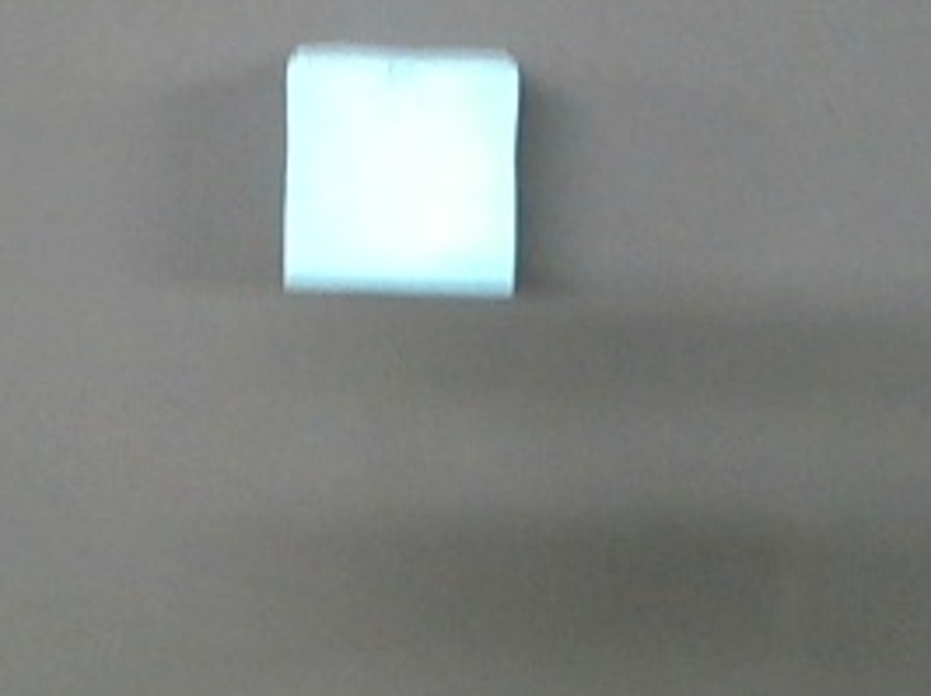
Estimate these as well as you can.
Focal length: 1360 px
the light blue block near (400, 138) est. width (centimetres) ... 6
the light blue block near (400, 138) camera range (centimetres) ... 37
